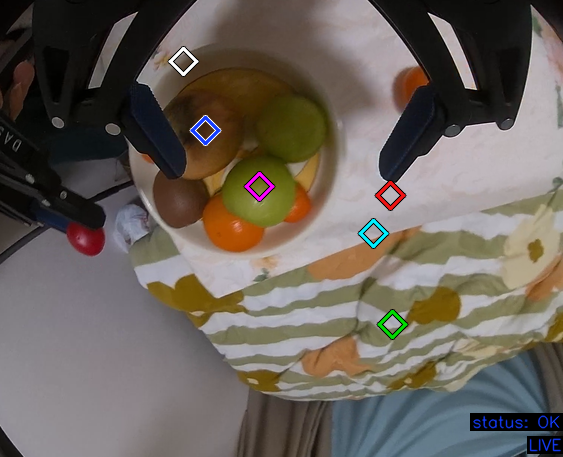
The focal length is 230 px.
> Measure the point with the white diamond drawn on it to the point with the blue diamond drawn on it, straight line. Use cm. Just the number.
8.0
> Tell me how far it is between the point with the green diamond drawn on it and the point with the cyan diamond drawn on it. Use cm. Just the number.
35.1
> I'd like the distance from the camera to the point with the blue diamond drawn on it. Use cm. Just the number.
13.6
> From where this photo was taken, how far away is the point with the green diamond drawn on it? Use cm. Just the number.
47.1
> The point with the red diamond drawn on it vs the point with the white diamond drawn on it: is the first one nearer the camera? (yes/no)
No.
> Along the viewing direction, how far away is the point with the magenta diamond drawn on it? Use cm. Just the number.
14.6
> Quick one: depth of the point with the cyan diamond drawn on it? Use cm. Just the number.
25.0
